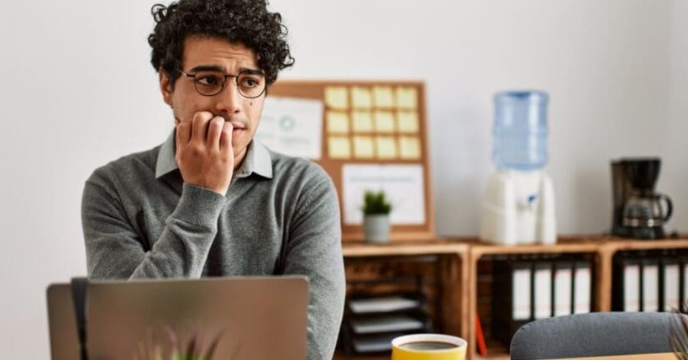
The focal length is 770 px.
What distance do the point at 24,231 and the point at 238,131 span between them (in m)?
1.47

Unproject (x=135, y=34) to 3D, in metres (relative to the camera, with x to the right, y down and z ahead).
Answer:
(-0.73, -0.51, 2.68)

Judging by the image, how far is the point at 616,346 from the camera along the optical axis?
1466mm

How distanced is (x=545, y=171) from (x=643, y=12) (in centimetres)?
75

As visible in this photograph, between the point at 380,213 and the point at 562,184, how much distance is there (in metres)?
0.84

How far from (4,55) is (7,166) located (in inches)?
14.9

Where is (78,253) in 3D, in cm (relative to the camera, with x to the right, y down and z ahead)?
(-92, 25, 266)

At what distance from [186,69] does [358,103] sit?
1355mm

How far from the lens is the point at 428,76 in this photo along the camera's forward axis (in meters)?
2.89

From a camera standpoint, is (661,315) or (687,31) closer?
(661,315)

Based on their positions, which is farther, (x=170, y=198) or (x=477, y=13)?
(x=477, y=13)

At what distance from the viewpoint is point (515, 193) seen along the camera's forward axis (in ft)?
8.83

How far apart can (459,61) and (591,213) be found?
2.64 ft

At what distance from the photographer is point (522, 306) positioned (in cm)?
269

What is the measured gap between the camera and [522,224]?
2708 millimetres

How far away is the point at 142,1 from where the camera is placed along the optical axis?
2.68m

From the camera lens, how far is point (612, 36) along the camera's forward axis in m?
3.04

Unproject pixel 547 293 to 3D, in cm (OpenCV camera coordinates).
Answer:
(71, 39, 269)

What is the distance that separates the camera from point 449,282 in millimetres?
2754

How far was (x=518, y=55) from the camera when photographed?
117 inches

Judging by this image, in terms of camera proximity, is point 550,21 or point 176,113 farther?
point 550,21
